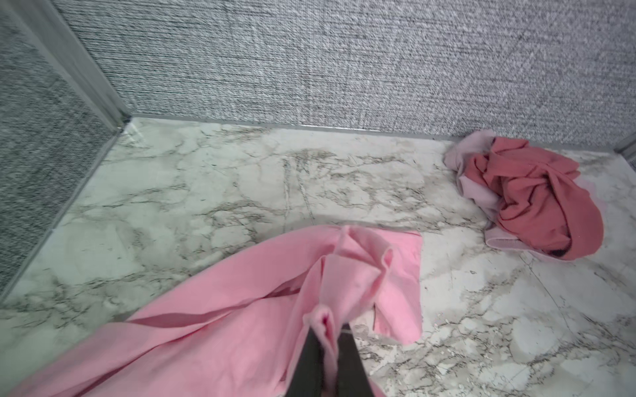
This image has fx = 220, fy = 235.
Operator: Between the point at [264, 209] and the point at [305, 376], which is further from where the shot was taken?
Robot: point at [264, 209]
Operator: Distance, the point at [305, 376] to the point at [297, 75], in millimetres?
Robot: 473
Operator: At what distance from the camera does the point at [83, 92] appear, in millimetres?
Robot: 430
